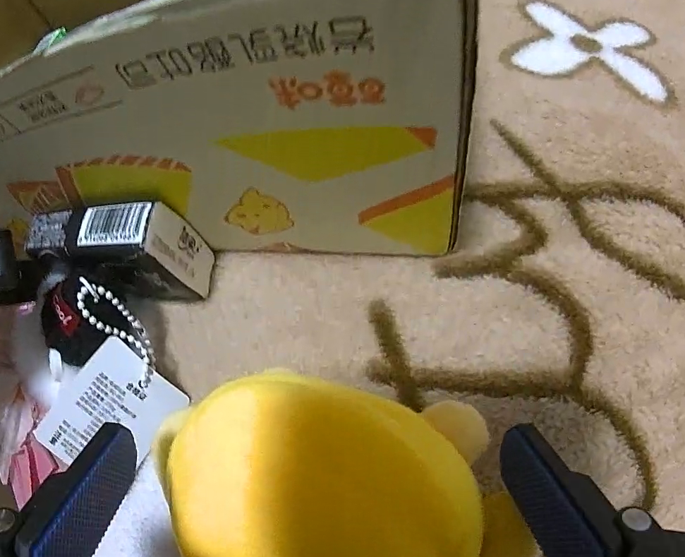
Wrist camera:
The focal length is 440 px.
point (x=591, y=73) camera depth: 17.3 centimetres
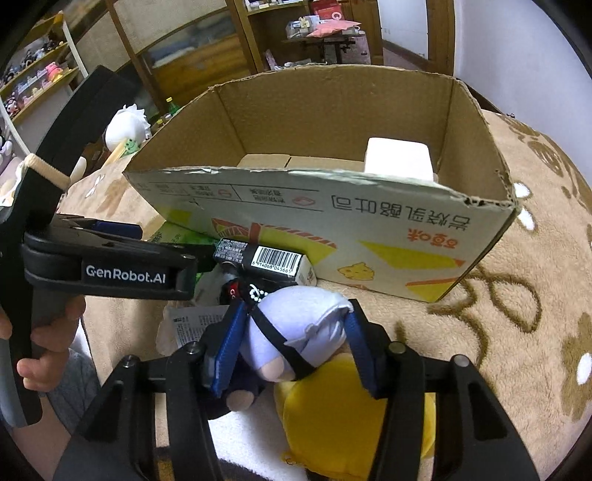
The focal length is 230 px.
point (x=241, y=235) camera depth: 14.8 centimetres
